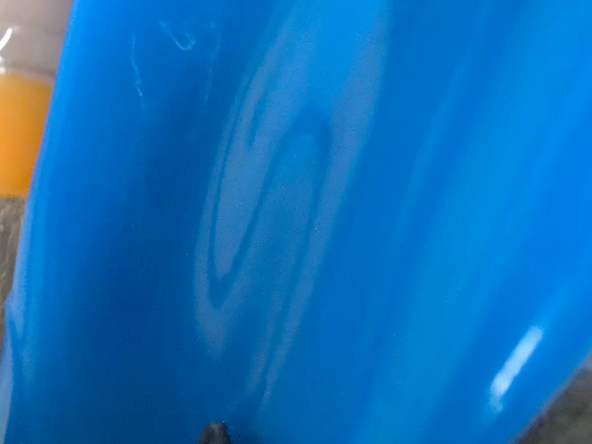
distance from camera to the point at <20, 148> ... 0.114m
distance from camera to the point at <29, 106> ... 0.111m
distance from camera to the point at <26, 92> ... 0.109m
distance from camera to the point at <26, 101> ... 0.110m
